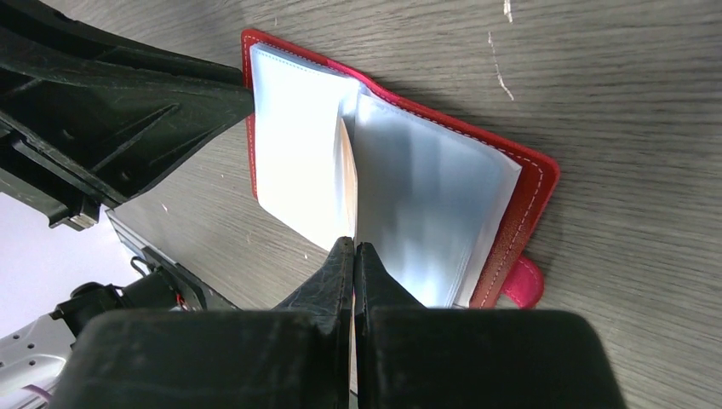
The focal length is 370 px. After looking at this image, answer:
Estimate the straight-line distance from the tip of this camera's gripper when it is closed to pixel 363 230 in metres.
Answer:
0.024

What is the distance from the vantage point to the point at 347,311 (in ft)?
0.256

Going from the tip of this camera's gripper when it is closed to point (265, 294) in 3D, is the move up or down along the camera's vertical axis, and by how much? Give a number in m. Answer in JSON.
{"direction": "down", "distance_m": 0.063}

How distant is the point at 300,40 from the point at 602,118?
0.403ft

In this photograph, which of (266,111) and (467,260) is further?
(266,111)

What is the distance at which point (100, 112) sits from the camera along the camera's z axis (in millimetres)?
156

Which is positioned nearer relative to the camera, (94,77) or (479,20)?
(479,20)

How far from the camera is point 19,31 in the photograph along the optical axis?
0.148m

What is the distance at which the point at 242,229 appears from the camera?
0.303m

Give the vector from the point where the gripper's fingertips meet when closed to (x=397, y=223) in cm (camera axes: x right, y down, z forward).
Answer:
(1.8, -0.9, 0.8)

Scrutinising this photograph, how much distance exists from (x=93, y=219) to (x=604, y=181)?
8.01 inches

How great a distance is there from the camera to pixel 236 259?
0.343 metres

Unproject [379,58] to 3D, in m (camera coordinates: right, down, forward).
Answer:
(0.006, -0.056, 0.139)

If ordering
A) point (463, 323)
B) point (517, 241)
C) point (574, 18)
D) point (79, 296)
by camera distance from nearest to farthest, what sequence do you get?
point (463, 323)
point (574, 18)
point (517, 241)
point (79, 296)

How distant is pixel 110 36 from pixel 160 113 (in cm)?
4.4

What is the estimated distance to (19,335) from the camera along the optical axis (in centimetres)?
40.7

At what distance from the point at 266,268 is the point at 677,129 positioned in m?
0.273

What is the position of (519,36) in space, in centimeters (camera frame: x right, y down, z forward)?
(4.5, -4.8, 10.4)

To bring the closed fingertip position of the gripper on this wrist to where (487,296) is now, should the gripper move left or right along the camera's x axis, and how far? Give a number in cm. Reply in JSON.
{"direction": "right", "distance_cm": 5.2}

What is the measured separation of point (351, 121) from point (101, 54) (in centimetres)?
11.8

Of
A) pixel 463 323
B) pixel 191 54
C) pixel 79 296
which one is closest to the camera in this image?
pixel 463 323

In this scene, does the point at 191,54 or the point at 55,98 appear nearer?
the point at 55,98

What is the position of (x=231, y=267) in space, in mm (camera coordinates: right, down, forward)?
(-131, 60, 363)

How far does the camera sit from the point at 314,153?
0.180 m

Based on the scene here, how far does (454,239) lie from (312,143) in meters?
0.082

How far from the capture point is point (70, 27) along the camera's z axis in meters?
0.159

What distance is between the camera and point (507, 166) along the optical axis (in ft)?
0.380
